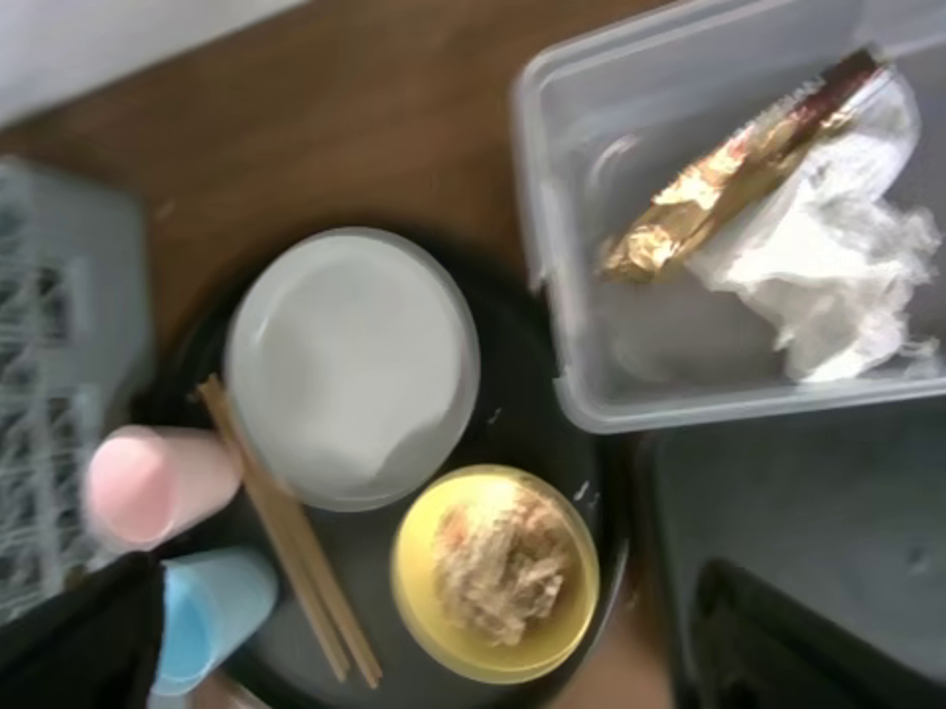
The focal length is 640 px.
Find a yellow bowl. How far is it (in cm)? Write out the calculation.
Position in the image: (479, 660)
Opposite edges: (393, 574), (598, 574)
Size in pixels = 598 - 393 = 205 px
Real size ~ 12.4 cm
Distance = focal length * real size / size in pixels = 640 * 12.4 / 205 = 38.7 cm
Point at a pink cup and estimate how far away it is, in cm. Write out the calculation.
Position in the image: (164, 471)
Opposite edges: (85, 488), (237, 488)
Size in pixels = 237 - 85 = 152 px
Real size ~ 10.1 cm
Distance = focal length * real size / size in pixels = 640 * 10.1 / 152 = 42.5 cm
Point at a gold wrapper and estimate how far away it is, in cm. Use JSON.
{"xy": [742, 170], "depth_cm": 34.1}
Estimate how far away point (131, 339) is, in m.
0.512
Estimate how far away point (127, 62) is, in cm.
52.1
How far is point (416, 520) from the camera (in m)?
0.392
